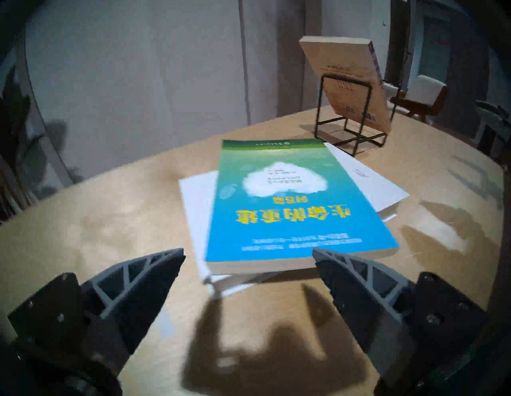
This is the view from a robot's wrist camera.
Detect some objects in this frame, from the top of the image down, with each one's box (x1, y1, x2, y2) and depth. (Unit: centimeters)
1. brown book: [300, 36, 390, 133]; 27.2 cm
2. white brown chair: [390, 75, 448, 123]; 168.3 cm
3. blue green book: [206, 139, 398, 274]; 21.1 cm
4. white book: [179, 143, 409, 298]; 25.8 cm

